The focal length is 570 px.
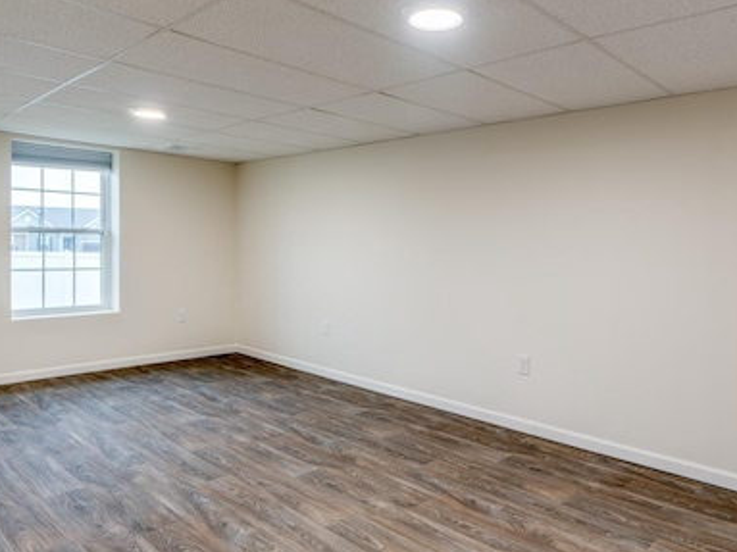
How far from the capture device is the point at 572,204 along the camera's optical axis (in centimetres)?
375

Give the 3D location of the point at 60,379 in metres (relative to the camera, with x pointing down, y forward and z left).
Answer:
(0.93, 5.21, 2.77)

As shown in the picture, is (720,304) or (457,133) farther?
(457,133)

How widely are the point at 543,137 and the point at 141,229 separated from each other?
401 cm

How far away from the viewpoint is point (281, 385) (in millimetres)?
5204

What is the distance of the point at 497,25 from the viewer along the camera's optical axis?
2255 mm

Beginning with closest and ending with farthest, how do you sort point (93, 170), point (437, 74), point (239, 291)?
point (437, 74) < point (93, 170) < point (239, 291)

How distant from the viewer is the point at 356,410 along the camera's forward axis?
450 cm

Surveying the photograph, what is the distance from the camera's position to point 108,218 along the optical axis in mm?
5689

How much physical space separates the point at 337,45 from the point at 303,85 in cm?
70

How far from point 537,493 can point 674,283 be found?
4.73 ft

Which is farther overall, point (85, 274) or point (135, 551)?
point (85, 274)

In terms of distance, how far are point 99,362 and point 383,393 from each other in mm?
2808

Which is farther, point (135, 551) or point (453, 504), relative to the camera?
point (453, 504)

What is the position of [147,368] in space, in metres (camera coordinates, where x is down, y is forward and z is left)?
(0.91, 5.76, 2.20)

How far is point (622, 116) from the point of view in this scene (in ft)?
11.4

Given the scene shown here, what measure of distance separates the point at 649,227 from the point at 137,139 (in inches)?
164

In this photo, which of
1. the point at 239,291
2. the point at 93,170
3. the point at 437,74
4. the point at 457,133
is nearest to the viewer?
the point at 437,74

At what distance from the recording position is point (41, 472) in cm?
324

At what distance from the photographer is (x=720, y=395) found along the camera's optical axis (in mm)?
3180

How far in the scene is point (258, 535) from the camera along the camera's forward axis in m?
2.61

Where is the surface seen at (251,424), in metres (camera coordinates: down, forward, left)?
(1.05, 4.14, 0.84)

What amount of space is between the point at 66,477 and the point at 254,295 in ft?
10.9
